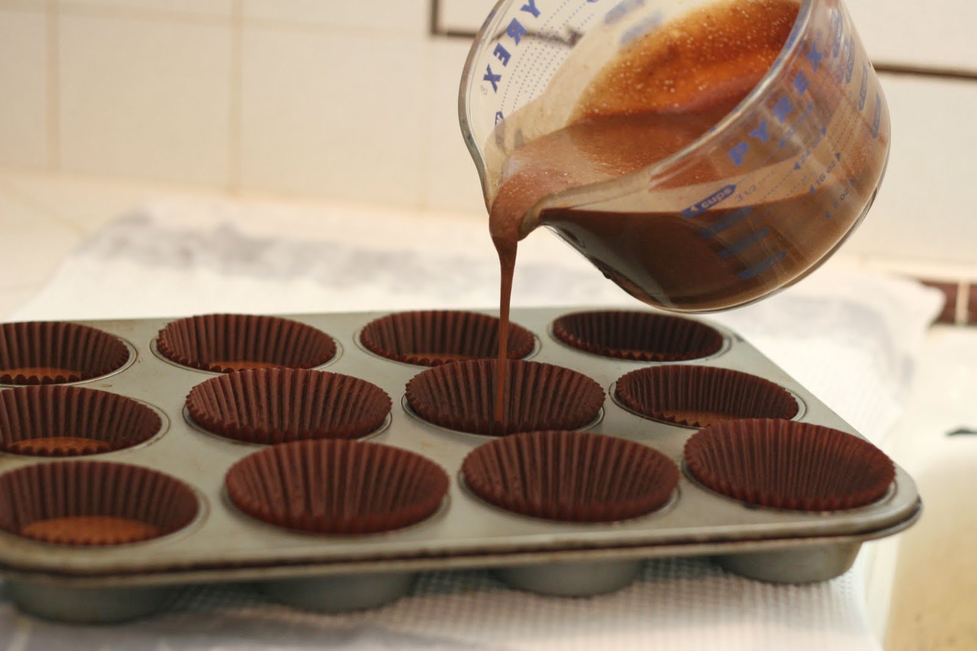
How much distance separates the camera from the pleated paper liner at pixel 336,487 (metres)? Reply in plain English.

Depth: 0.588 meters.

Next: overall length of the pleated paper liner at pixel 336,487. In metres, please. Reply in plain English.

0.071 meters end to end.

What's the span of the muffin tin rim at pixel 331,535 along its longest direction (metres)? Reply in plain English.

I'd say 0.068 meters.

